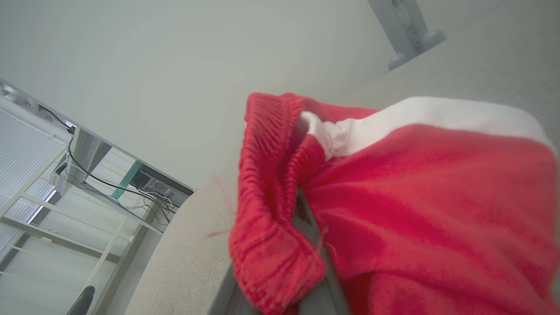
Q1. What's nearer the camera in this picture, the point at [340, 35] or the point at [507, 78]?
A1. the point at [507, 78]

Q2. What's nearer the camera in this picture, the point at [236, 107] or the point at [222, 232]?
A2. the point at [222, 232]

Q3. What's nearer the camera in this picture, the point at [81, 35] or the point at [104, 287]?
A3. the point at [81, 35]

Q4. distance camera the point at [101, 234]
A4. 203.8 cm

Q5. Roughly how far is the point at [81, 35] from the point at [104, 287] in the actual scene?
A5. 223.4 cm

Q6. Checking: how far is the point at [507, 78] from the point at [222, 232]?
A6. 33.2 cm

